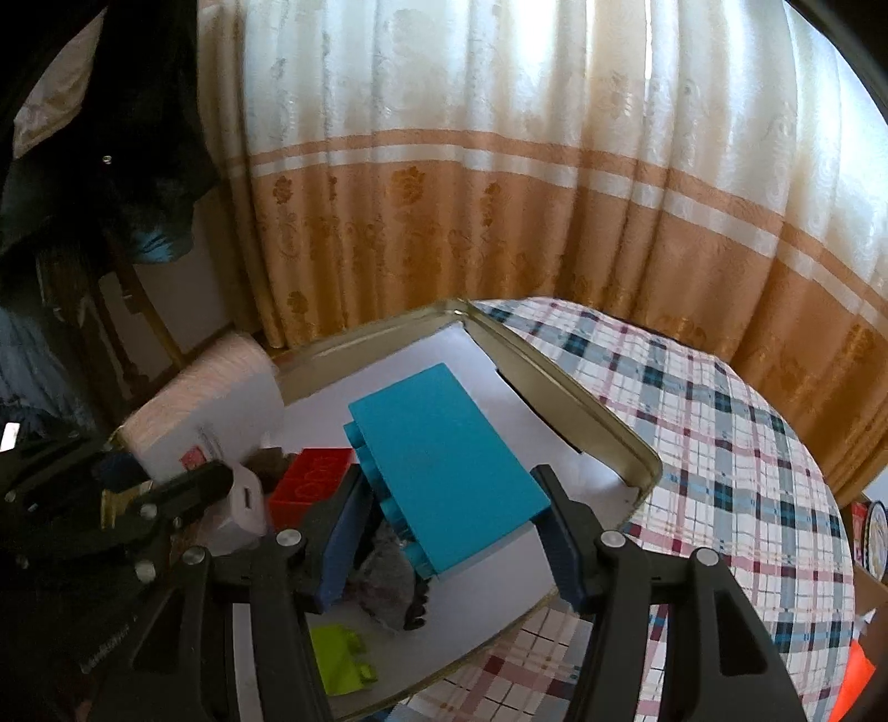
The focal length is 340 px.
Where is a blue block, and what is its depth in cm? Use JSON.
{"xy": [460, 492], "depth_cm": 9.2}
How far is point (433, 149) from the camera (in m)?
0.531
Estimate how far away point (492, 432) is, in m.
0.104
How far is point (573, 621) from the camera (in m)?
0.139
